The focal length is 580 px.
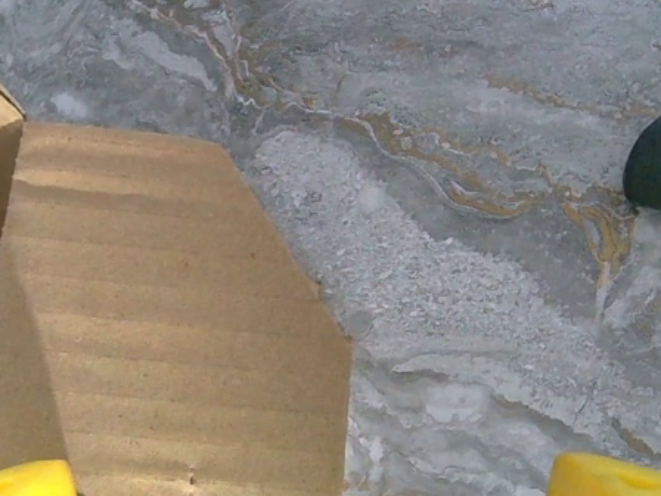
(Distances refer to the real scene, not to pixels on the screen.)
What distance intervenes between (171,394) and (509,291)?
0.161 meters

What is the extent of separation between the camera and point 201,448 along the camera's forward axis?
0.098 meters

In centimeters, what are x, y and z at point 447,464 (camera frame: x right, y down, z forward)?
(4.5, 8.3, 22.0)

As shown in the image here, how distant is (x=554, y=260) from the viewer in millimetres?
224

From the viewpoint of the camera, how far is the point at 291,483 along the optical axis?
0.323ft

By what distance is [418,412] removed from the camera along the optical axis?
22.8 cm

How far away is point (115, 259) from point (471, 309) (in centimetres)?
16.0

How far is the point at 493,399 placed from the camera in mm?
220

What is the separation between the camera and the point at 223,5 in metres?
0.311

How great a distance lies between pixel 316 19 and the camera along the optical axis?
0.287m

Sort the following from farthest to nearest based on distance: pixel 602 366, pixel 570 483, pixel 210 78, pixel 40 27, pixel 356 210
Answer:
pixel 40 27 > pixel 210 78 > pixel 356 210 > pixel 602 366 > pixel 570 483

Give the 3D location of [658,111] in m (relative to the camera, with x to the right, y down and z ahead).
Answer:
(0.124, -0.051, 0.223)

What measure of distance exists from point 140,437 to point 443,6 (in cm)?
23.5

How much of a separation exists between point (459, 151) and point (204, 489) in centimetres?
18.7

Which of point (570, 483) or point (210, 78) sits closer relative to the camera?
point (570, 483)

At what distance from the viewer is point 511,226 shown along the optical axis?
0.232m

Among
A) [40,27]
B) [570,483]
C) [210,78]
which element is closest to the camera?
[570,483]

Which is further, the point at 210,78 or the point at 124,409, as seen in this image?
the point at 210,78

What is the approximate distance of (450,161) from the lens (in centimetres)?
24.7

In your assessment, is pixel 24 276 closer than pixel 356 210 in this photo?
Yes

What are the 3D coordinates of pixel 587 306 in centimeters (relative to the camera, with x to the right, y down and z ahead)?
(9.5, 2.2, 21.6)

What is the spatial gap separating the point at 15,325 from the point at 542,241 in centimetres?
18.9

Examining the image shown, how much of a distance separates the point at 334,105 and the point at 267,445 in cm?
20.1
